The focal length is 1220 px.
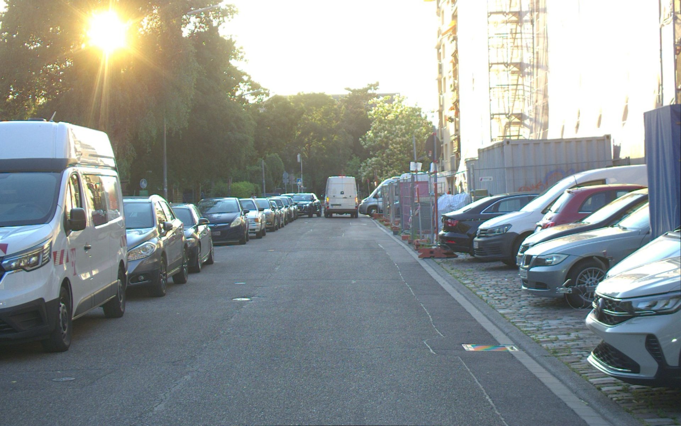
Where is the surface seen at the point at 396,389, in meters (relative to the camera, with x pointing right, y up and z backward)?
(0.47, -1.44, -9.74)

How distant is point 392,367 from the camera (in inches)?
434

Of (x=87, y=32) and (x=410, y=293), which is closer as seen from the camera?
(x=410, y=293)

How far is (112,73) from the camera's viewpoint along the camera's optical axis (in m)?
43.6

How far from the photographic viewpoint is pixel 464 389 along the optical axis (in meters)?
9.87

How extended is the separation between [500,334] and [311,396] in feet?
16.4

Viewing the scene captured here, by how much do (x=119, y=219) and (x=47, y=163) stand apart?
2132mm

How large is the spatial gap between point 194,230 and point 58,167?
8718 mm

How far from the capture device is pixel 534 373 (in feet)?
35.7

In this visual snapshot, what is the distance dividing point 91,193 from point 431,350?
4205 mm

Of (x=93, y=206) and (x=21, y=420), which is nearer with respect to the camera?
(x=21, y=420)

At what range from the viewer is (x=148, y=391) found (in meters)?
9.52

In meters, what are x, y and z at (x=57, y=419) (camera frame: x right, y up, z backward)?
(-1.94, -1.45, -8.42)

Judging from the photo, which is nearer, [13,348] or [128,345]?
[13,348]

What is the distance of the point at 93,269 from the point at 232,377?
11.7 feet

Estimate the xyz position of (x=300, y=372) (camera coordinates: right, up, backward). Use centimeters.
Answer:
(-33, -142, -1063)

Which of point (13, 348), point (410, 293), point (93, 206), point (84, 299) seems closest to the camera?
point (13, 348)

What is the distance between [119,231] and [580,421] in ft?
26.0

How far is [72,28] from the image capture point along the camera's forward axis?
42.4 meters

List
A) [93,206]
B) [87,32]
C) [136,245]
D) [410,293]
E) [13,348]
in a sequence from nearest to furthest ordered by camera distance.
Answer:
[13,348]
[93,206]
[136,245]
[410,293]
[87,32]

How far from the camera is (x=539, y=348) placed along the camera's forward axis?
40.4 feet

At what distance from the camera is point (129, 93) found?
42.3 m

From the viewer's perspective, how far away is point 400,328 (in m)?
14.4
